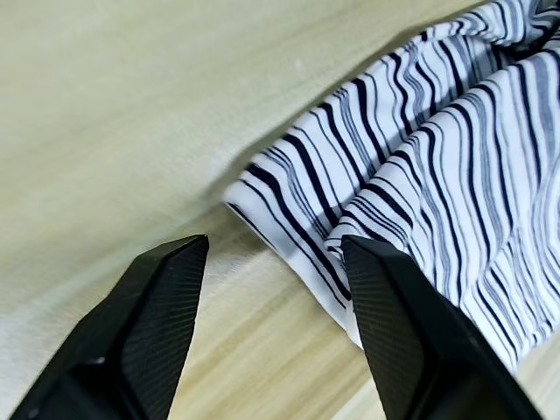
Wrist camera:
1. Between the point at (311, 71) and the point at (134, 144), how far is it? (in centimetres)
6.9 centimetres
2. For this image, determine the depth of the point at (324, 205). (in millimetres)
109 millimetres
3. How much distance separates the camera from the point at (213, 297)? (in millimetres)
102 millimetres
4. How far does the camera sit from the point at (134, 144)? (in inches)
3.2 inches
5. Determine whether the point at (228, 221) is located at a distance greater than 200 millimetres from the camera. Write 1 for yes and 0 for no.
0
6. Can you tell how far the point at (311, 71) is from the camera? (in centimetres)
10.1 centimetres
